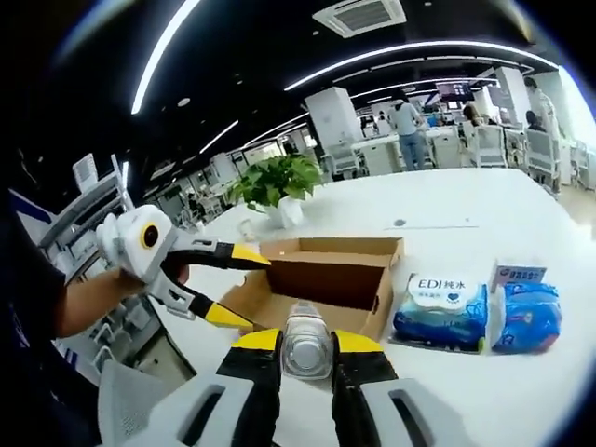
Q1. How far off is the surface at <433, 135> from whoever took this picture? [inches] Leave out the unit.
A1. 84.2

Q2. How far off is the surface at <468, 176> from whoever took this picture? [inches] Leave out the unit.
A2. 25.0

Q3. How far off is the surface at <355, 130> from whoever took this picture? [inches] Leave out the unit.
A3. 179.1

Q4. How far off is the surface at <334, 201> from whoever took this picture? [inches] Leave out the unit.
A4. 35.3

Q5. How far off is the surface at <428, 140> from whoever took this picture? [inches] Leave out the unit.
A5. 88.1

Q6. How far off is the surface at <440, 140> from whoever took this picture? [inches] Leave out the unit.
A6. 83.1

